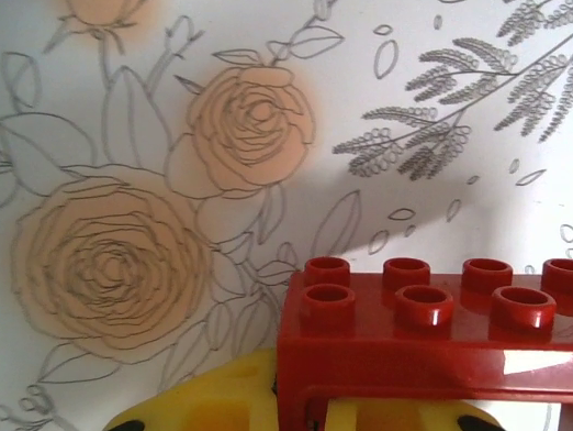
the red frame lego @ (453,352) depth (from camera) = 63 millimetres
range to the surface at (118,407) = 95 millimetres
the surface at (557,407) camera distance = 125 millimetres
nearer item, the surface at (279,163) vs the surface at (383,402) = The surface at (383,402)
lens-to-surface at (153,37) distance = 84 millimetres
